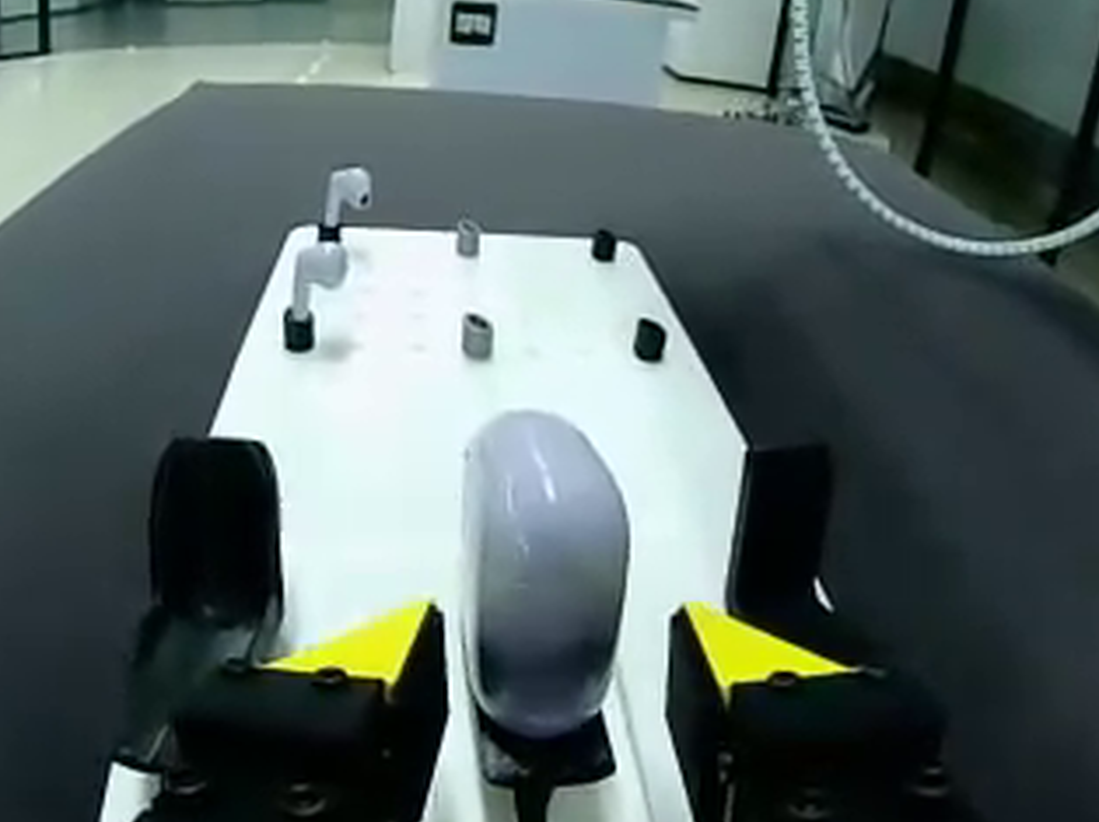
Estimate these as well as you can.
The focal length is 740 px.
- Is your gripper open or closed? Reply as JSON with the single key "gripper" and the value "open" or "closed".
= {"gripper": "open"}
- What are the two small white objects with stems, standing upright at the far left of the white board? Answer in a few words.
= Wireless earbuds
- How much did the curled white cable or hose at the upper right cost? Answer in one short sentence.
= I can't tell its price from a photo.
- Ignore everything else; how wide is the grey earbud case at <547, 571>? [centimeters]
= 2.2
